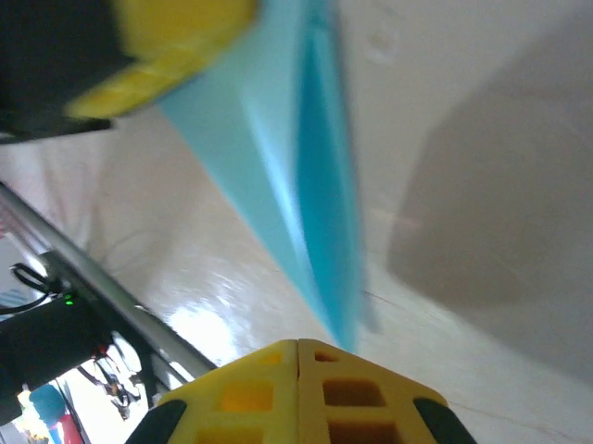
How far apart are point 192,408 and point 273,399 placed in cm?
1.4

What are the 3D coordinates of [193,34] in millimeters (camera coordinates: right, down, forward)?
(-25, -48, 91)

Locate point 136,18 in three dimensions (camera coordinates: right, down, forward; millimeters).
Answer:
(-36, -47, 83)

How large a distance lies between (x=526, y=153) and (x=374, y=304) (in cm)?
6.0

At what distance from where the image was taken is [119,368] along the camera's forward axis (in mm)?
301

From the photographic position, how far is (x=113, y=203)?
0.227 meters

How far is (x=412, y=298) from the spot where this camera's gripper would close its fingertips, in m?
0.037

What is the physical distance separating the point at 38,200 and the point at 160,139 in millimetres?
255

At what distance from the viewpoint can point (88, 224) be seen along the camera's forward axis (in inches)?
10.60

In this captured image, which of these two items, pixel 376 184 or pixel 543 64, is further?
pixel 376 184

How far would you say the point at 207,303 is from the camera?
185 millimetres

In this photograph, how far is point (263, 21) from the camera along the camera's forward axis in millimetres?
108

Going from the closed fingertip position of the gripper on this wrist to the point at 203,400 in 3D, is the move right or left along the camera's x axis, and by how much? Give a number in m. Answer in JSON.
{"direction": "left", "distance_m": 0.017}

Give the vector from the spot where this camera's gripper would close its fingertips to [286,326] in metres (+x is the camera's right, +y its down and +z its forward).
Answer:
(-0.004, 0.007, 0.055)

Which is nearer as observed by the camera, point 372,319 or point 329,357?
point 329,357

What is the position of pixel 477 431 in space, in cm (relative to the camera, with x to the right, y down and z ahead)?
(5.3, 6.0, 10.3)

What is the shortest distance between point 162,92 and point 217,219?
5.4cm

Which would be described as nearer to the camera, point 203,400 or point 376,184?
point 203,400

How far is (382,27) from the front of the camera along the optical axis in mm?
86

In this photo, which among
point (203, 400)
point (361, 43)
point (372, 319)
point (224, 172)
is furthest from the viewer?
point (224, 172)

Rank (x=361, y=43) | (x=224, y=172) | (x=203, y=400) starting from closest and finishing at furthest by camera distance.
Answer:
1. (x=203, y=400)
2. (x=361, y=43)
3. (x=224, y=172)

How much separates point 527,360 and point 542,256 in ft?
0.091

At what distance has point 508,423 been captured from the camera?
0.096 metres

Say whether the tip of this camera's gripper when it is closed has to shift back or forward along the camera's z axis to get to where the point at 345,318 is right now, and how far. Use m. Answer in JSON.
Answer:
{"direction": "forward", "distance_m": 0.030}

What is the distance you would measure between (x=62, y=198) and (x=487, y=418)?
0.318 m

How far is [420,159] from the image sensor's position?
0.090 metres

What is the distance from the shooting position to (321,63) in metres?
0.099
